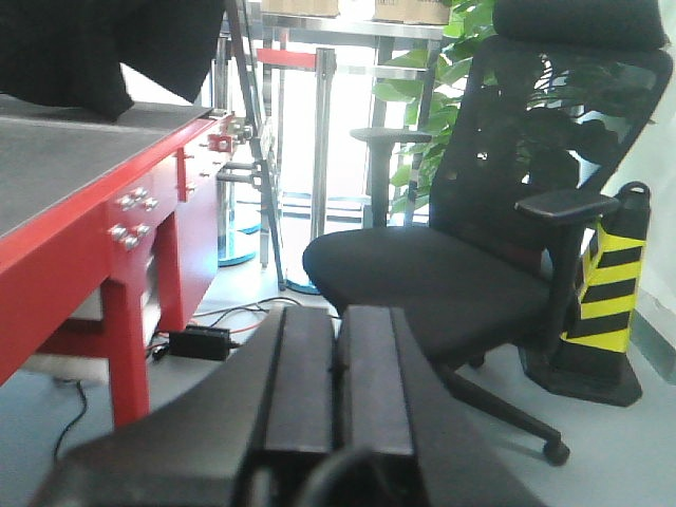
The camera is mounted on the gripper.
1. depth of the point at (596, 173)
Roughly 108.1 cm from the viewpoint.
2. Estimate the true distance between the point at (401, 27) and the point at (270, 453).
Looks like 176.6 cm.
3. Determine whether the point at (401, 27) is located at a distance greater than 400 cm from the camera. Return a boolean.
False
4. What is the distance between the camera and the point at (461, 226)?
Depth: 134.2 cm.
